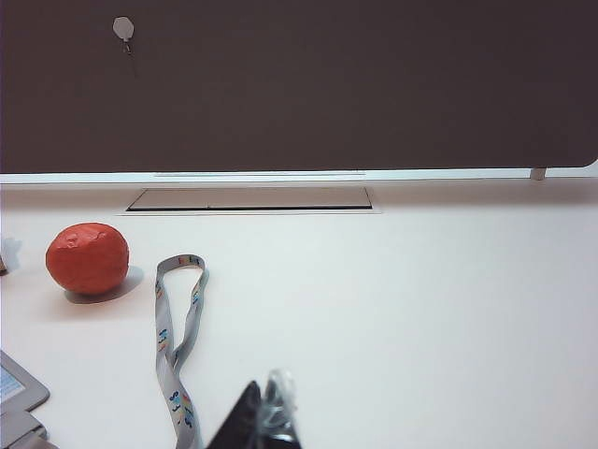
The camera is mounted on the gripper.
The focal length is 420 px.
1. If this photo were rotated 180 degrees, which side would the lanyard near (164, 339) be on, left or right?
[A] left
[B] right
[B] right
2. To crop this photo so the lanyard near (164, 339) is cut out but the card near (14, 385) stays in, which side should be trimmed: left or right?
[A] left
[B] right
[B] right
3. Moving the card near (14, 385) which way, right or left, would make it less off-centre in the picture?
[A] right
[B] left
[A] right
